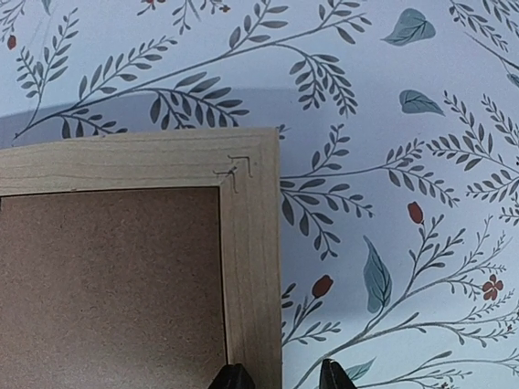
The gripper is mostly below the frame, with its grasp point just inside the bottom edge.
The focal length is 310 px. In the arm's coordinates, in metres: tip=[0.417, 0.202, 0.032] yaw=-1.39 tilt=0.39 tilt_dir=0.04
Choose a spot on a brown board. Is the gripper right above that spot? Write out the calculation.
Brown board: at (104, 340)
Spot straight below the gripper: (279, 373)
Offset right in the image ≈ -0.063 m
Offset up in the image ≈ 0.010 m
Image right, in the arm's axes = (cos(yaw), sin(yaw)) = (cos(-1.39), sin(-1.39)) = (0.180, -0.984)
Image up, in the arm's axes = (-sin(yaw), cos(yaw)) = (0.984, 0.180)
Move = offset right × image right + offset up × image up = -0.063 × (0.180, -0.984) + 0.010 × (0.984, 0.180) = (-0.001, 0.064) m
New position = tip + move = (0.417, 0.202) + (-0.001, 0.064) = (0.416, 0.266) m
Length of the move = √((-0.001)² + 0.064²) = 0.064 m
Lined up (within 0.02 m)? 0.064 ≥ 0.02, so no
